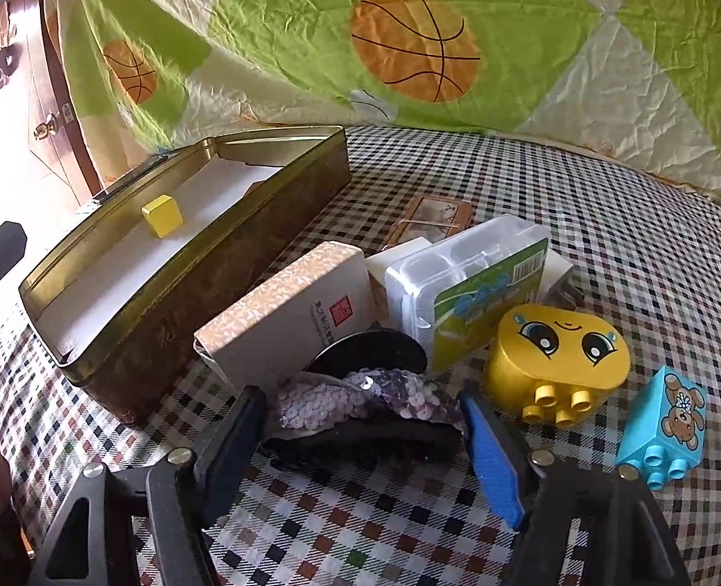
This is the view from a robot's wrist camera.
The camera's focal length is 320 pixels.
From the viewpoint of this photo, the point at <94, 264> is 236 mm away.
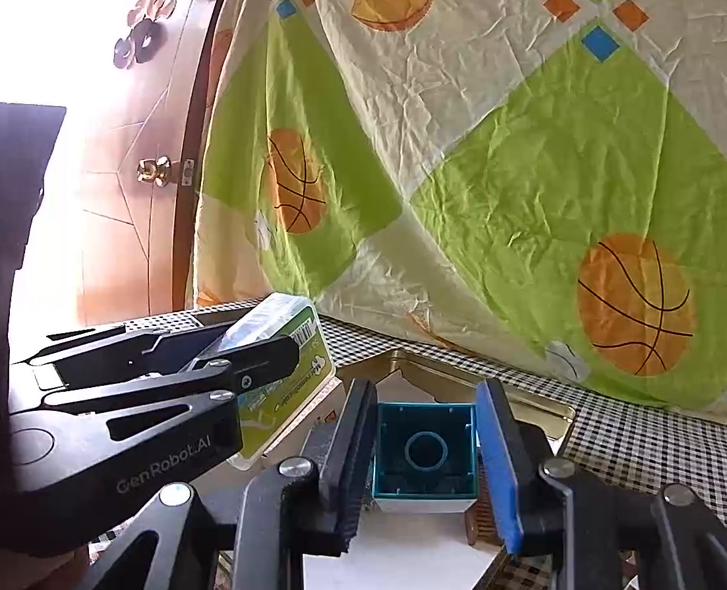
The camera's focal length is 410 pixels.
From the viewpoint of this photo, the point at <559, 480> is 65 mm away.
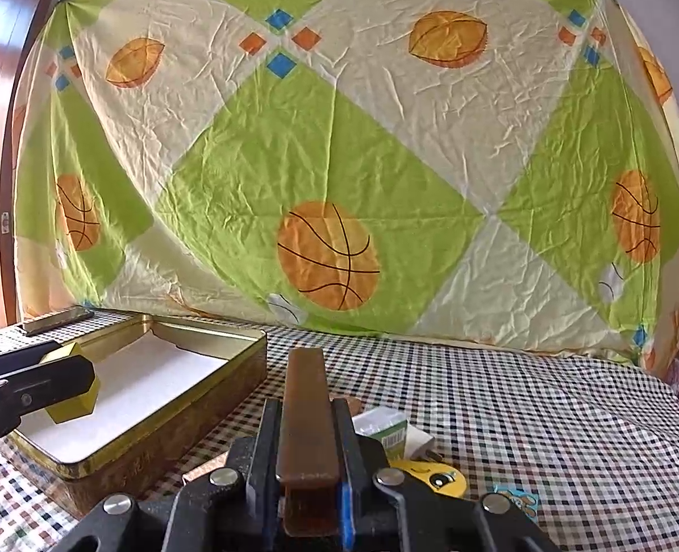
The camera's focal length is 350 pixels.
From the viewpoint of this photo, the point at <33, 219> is 560 mm away.
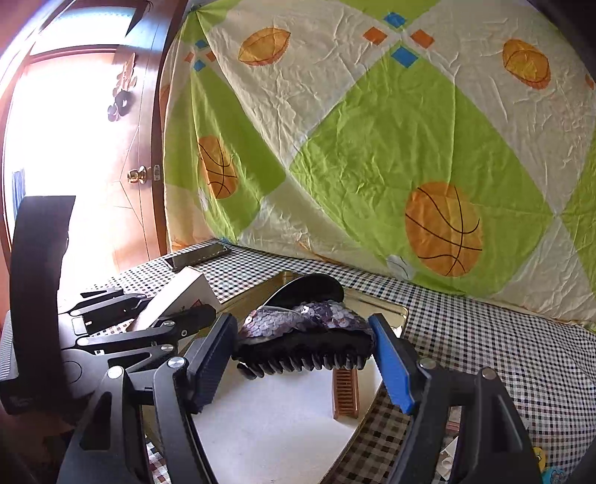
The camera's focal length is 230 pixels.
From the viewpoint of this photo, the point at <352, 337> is 99 mm away.
